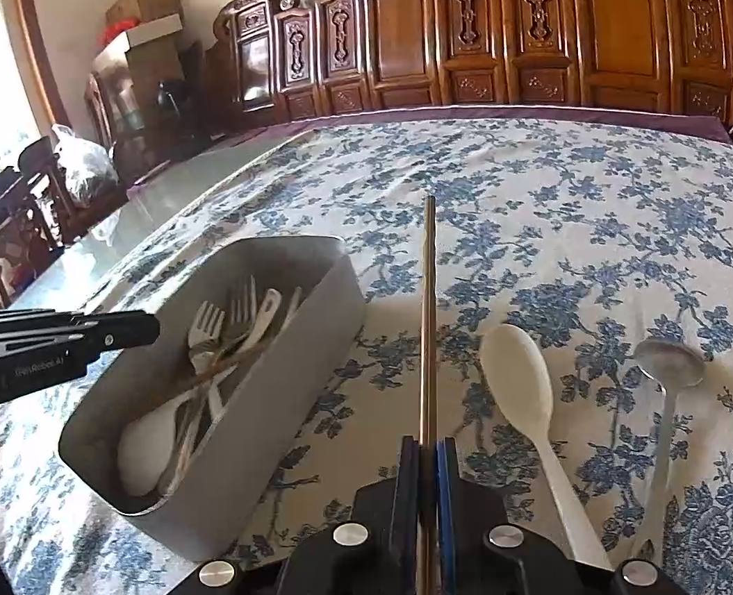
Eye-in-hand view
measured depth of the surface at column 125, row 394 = 0.247 m
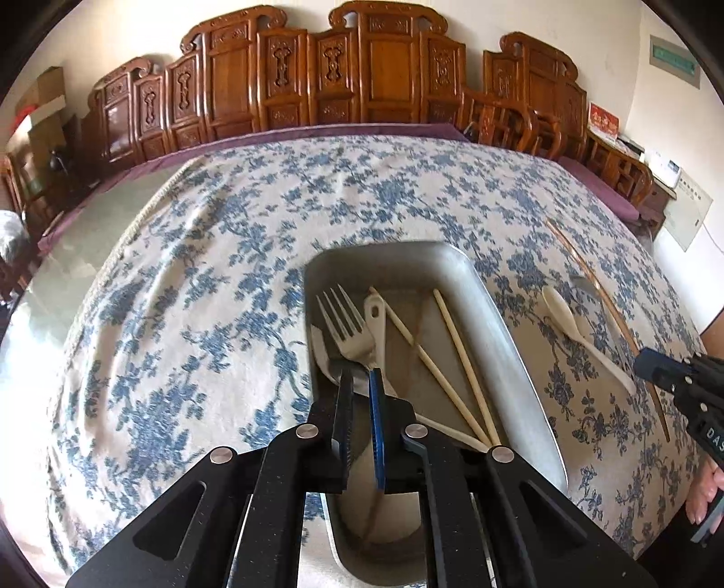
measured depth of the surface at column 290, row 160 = 0.449 m
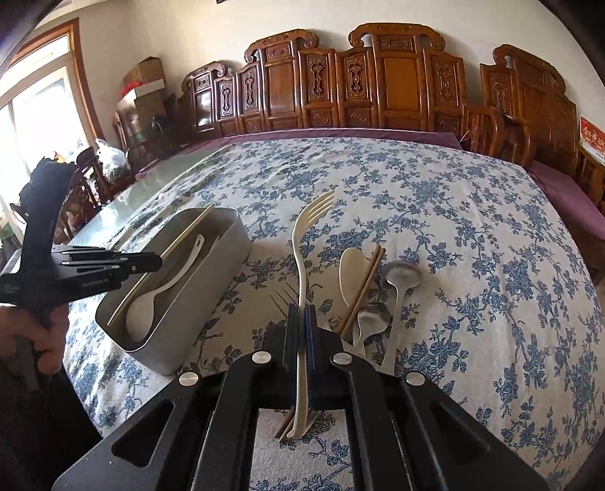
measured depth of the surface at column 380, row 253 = 0.234 m
